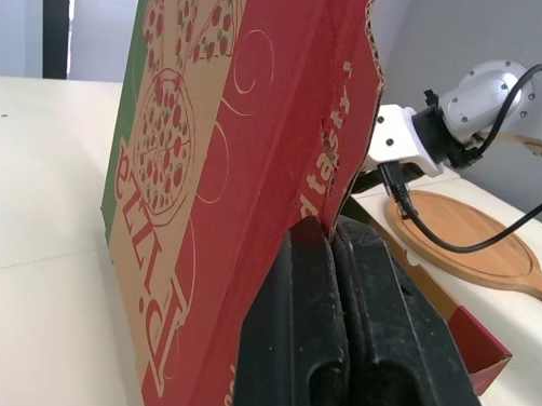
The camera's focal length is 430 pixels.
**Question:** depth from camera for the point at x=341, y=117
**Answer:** 10.1 cm.

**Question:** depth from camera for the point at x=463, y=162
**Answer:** 34.0 cm.

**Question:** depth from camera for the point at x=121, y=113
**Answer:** 27.0 cm.

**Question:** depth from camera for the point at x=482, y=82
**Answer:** 31.7 cm.

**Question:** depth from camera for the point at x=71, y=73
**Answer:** 73.6 cm.

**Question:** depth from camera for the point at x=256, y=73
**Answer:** 13.2 cm.

